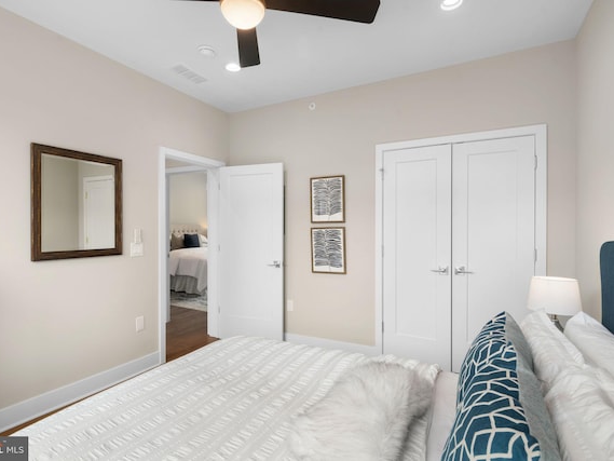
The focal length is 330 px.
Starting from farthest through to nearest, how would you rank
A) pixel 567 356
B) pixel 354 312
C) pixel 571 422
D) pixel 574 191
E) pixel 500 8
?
pixel 354 312 → pixel 574 191 → pixel 500 8 → pixel 567 356 → pixel 571 422

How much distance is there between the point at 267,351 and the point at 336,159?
7.29ft

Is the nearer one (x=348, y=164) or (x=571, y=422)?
(x=571, y=422)

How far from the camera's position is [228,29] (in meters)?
2.43

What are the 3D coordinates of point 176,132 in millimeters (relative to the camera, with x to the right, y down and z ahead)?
(-1364, -1024, 3457)

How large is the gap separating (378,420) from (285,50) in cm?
268

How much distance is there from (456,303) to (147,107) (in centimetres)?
339

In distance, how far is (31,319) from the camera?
2315mm

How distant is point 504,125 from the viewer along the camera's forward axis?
286 centimetres

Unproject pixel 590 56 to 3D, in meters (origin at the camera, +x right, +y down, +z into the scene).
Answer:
(1.88, -1.15, 2.26)

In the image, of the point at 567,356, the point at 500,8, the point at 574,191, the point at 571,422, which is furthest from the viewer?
the point at 574,191

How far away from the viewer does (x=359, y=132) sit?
343 cm

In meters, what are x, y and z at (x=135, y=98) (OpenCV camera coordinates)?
(-1.58, -1.21, 3.04)

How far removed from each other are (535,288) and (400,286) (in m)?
1.26

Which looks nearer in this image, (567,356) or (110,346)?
(567,356)

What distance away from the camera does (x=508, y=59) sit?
2.84 metres

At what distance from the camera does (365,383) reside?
124cm

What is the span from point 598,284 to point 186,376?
2.44 meters

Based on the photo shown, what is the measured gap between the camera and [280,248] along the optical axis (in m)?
3.72

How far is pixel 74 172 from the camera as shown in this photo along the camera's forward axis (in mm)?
2582

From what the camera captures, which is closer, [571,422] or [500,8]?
[571,422]

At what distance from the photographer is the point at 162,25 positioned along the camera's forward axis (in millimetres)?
2361

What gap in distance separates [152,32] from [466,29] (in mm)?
2317
